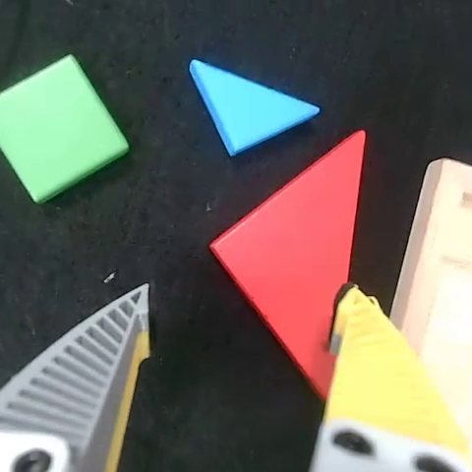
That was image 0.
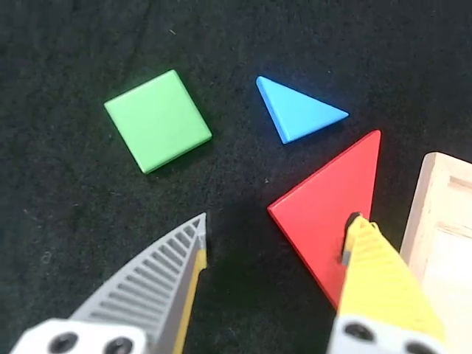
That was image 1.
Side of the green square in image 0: left.
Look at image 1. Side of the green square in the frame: left.
